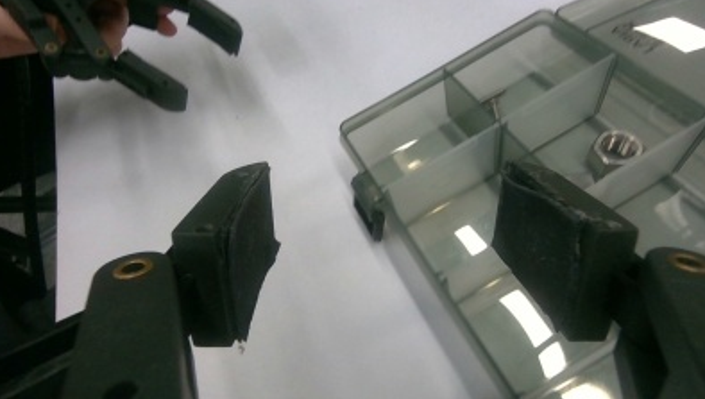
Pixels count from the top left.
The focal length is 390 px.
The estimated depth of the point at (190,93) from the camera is 330mm.
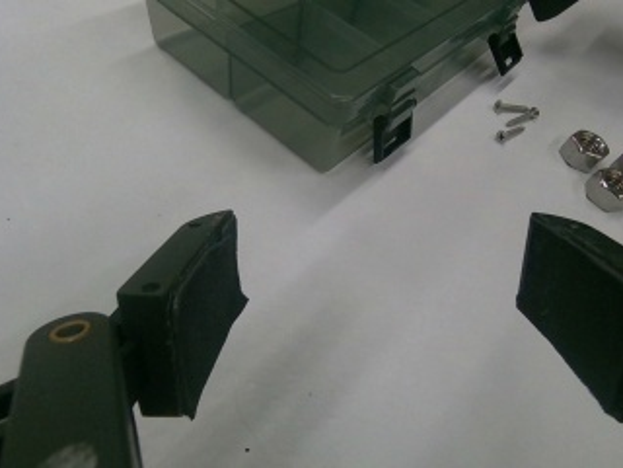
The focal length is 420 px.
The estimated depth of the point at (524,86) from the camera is 265mm.
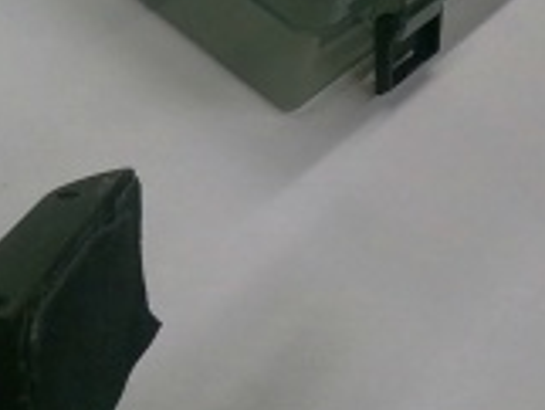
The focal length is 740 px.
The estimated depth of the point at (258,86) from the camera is 201mm.
